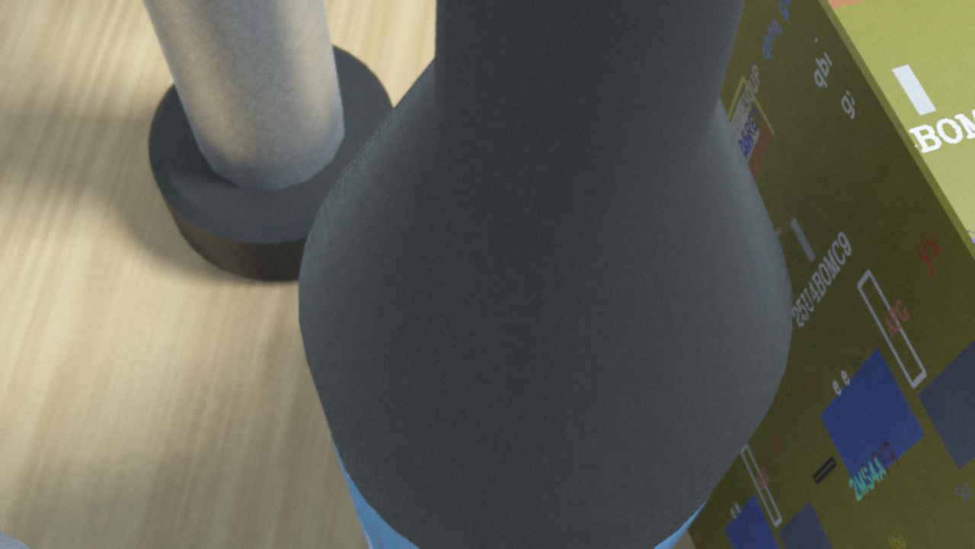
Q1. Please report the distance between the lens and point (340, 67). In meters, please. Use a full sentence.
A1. Point (340, 67) is at a depth of 0.378 m.

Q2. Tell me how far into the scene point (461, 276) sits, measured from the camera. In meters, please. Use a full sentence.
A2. The depth at point (461, 276) is 0.134 m.

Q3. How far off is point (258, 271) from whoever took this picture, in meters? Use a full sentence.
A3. The distance between the lens and point (258, 271) is 0.371 m.

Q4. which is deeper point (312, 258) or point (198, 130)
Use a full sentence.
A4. Of point (312, 258) and point (198, 130), the camera is farther from point (198, 130).

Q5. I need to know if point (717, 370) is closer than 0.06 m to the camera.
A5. No

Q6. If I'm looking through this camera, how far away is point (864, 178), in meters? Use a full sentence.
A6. Point (864, 178) is at a depth of 0.183 m.

